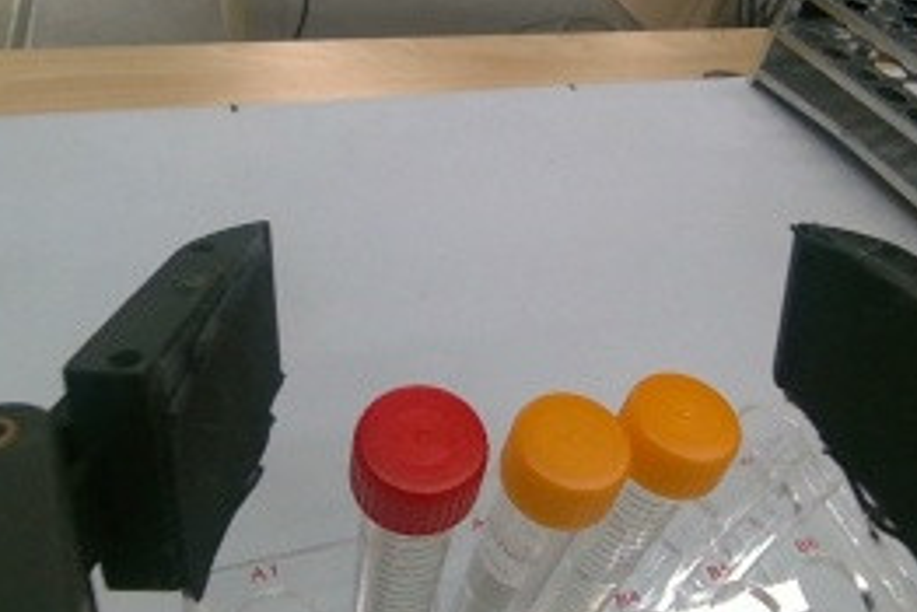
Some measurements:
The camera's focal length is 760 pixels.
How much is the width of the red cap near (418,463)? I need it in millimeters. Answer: About 20 millimeters, judging by the image.
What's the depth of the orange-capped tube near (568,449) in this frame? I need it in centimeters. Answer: Somewhere near 12.5 centimeters.
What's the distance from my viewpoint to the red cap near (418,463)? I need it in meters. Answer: Its depth is about 0.112 meters.
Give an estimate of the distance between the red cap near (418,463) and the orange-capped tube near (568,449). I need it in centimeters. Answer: Around 2.8 centimeters, point to point.
